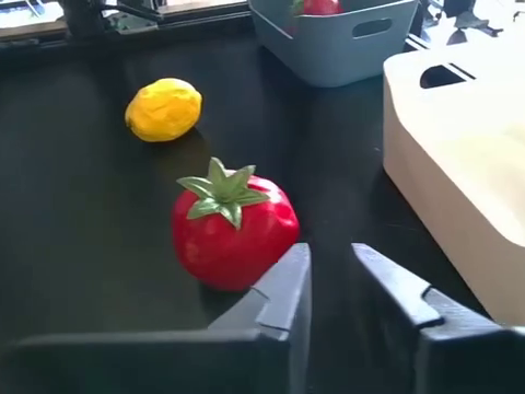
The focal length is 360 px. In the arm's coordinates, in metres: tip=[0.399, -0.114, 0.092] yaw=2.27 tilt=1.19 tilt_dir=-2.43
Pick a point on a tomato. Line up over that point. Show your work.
Tomato: pixel (235, 228)
Where the gripper would land: (330, 384)
Offset right in the image ≈ -0.044 m
Offset up in the image ≈ 0.050 m
Image right, in the arm's axes = (cos(yaw), sin(yaw)) = (cos(2.27), sin(2.27)) = (-0.644, 0.765)
Image up, in the arm's axes = (-sin(yaw), cos(yaw)) = (-0.765, -0.644)
Move = offset right · image right + offset up · image up = -0.044 · (-0.644, 0.765) + 0.050 · (-0.765, -0.644) = (-0.010, -0.066) m
Goal = tip + move = (0.399, -0.114) + (-0.010, -0.066) = (0.389, -0.180) m
Length of the move = √((-0.010)² + (-0.066)²) = 0.067 m
Lined up to begin with (within 0.02 m)? 0.067 ≥ 0.02, so no
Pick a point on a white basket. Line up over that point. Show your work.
White basket: pixel (515, 143)
Where the gripper would land: (330, 384)
Offset right in the image ≈ 0.165 m
Offset up in the image ≈ 0.184 m
Image right, in the arm's axes = (cos(yaw), sin(yaw)) = (cos(2.27), sin(2.27)) = (-0.644, 0.765)
Image up, in the arm's axes = (-sin(yaw), cos(yaw)) = (-0.765, -0.644)
Move = offset right · image right + offset up · image up = 0.165 · (-0.644, 0.765) + 0.184 · (-0.765, -0.644) = (-0.247, 0.008) m
Goal = tip + move = (0.399, -0.114) + (-0.247, 0.008) = (0.152, -0.106) m
Length of the move = √((-0.247)² + 0.008²) = 0.247 m
Lined up to begin with (within 0.02 m)? 0.247 ≥ 0.02, so no
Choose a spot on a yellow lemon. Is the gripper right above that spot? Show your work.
Yellow lemon: pixel (162, 113)
Where the gripper would land: (330, 384)
Offset right in the image ≈ -0.132 m
Offset up in the image ≈ 0.201 m
Image right, in the arm's axes = (cos(yaw), sin(yaw)) = (cos(2.27), sin(2.27)) = (-0.644, 0.765)
Image up, in the arm's axes = (-sin(yaw), cos(yaw)) = (-0.765, -0.644)
Move = offset right · image right + offset up · image up = -0.132 · (-0.644, 0.765) + 0.201 · (-0.765, -0.644) = (-0.069, -0.230) m
Goal = tip + move = (0.399, -0.114) + (-0.069, -0.230) = (0.330, -0.344) m
Length of the move = √((-0.069)² + (-0.230)²) = 0.240 m
Lined up (within 0.02 m)? 0.240 ≥ 0.02, so no
